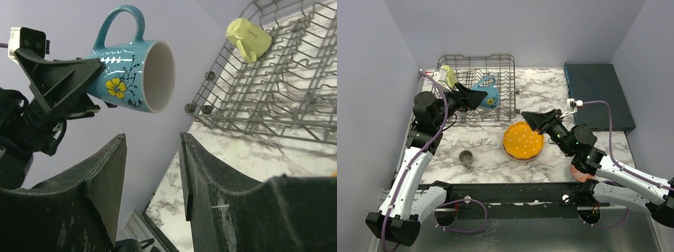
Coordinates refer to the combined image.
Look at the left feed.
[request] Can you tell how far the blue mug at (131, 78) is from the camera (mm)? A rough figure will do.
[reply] Roughly 240 mm
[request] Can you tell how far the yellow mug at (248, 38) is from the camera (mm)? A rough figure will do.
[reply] Roughly 656 mm
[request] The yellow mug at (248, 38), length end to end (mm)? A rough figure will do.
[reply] Roughly 132 mm
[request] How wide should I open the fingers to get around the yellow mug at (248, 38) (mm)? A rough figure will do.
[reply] Roughly 83 mm
